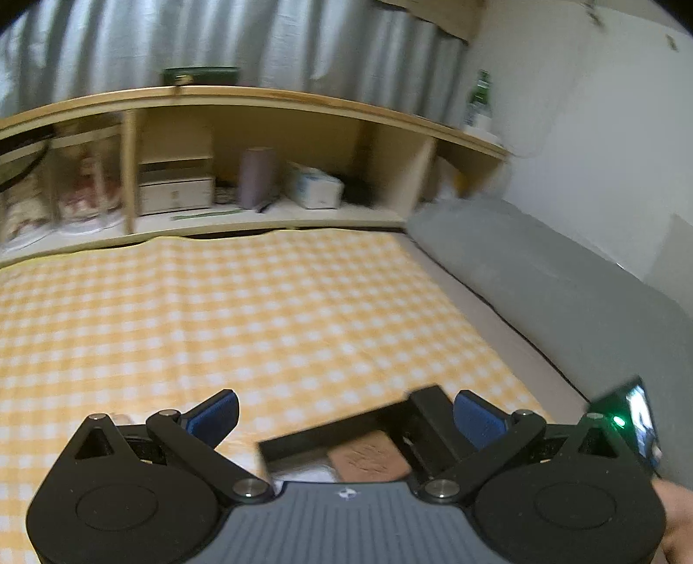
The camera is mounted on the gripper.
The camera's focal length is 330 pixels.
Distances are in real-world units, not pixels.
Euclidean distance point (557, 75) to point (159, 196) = 45 inches
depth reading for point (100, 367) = 13 inches
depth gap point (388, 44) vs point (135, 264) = 14 inches
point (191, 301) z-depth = 19 inches
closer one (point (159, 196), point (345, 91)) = point (159, 196)
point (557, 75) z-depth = 27 inches
